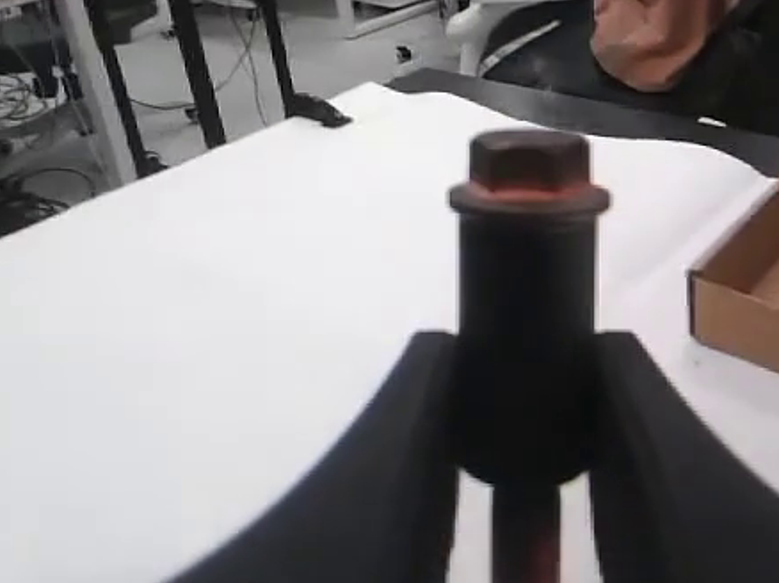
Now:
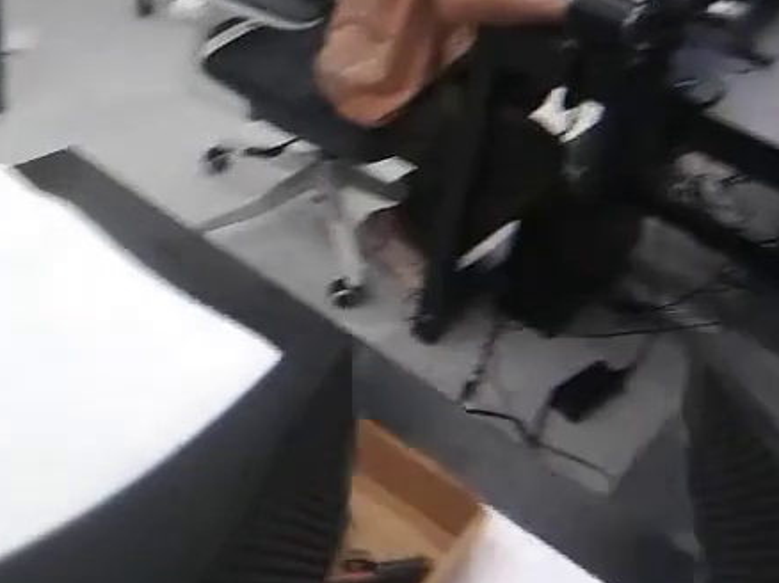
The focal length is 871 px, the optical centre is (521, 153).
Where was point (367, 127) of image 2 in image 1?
[656, 92]
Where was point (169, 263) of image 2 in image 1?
[553, 124]
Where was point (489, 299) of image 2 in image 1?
out of view
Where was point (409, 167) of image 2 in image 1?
hidden
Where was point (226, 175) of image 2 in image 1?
hidden
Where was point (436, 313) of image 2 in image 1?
hidden
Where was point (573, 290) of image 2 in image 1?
out of view
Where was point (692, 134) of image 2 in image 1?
out of view
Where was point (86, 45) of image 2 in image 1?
hidden
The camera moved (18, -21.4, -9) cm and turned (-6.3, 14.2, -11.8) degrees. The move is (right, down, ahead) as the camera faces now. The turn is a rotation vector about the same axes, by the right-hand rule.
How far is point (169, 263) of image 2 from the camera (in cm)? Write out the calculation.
Match in image 1: (553, 124)
Lens distortion: small
With the camera's turn undone = (553, 124) rotated by (6.3, -14.2, 11.8) degrees = (351, 11)
Shift in y = 11 - 263 = -252 px
Pixels from centre = 11 - 153 = -142 px
Depth = (focal length * move down - pixels from centre * move ahead) / shift = (871 * (-21.4) - (-142) * (-9)) / (-252) = (-18639.4 - 1278) / (-252) = -19917.4 / (-252) = 79.0 cm
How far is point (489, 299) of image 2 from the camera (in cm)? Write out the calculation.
Match in image 1: out of view, so can't triangulate
Estimated depth: about 193.7 cm
